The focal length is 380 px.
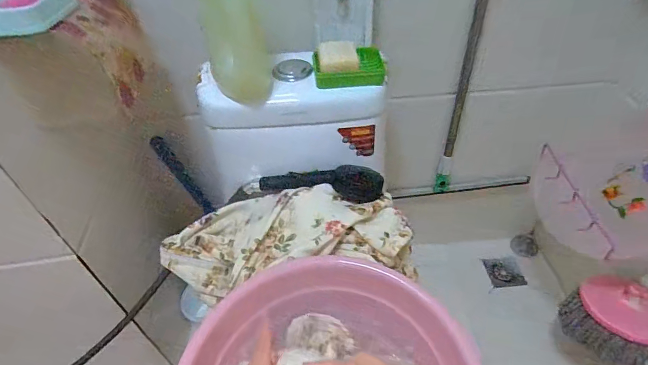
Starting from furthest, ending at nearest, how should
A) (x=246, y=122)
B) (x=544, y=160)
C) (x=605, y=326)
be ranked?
(x=544, y=160) > (x=605, y=326) > (x=246, y=122)

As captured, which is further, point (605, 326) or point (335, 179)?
point (605, 326)

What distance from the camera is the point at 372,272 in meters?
0.552

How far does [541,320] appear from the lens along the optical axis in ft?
3.646

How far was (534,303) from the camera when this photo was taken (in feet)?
3.737

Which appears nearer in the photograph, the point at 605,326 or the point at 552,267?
the point at 605,326

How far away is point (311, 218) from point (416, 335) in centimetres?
23.3

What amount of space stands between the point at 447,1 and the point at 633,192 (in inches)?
21.51

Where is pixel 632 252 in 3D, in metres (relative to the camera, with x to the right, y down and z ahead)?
(0.624, 0.142, 0.772)

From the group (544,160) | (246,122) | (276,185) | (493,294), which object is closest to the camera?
(246,122)

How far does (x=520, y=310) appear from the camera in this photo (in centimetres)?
116.6

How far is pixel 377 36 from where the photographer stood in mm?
751

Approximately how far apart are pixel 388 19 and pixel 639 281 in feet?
2.346

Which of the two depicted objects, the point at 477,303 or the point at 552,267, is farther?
the point at 477,303

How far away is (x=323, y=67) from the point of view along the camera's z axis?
23.92 inches

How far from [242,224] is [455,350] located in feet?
1.315

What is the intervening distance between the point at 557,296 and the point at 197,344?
39.49 inches

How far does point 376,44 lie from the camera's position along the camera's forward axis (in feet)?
2.491

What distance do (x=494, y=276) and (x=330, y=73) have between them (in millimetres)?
968

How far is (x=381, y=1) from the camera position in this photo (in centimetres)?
71.0

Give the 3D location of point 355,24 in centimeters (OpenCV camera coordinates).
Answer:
(5.9, -29.3, 71.1)

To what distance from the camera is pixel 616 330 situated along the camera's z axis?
2.553 feet

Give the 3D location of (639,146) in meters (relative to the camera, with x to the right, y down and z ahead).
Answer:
(0.671, -0.077, 0.814)
